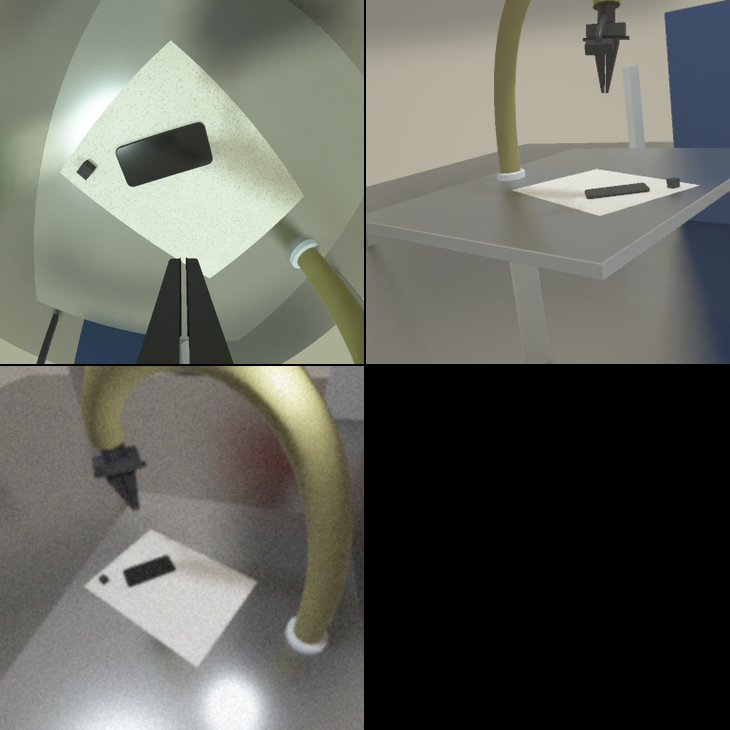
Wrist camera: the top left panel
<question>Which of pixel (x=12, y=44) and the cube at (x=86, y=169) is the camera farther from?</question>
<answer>pixel (x=12, y=44)</answer>
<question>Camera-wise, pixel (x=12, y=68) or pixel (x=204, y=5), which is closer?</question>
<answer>pixel (x=204, y=5)</answer>
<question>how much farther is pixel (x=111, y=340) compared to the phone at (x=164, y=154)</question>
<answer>around 91.2 centimetres</answer>
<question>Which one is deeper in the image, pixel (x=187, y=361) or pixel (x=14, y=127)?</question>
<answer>pixel (x=187, y=361)</answer>
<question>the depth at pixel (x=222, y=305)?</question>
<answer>around 51.0 centimetres</answer>
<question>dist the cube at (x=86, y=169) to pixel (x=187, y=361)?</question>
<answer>around 222.0 centimetres</answer>
